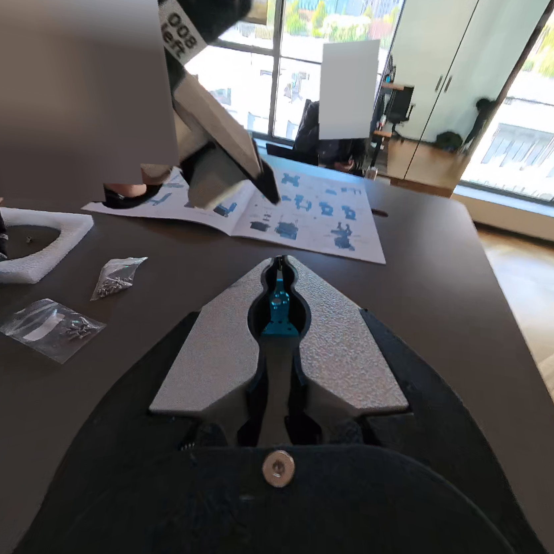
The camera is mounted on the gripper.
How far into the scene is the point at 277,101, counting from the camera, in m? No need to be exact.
That's 3.29 metres.
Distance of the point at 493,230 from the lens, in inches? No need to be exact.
Estimated at 119 inches.
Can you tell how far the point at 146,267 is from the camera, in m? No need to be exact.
The point at 146,267 sits about 0.29 metres away.
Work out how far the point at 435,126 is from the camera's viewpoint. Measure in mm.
The depth is 2370 millimetres.
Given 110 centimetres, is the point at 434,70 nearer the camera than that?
no
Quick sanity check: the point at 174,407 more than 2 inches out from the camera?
yes
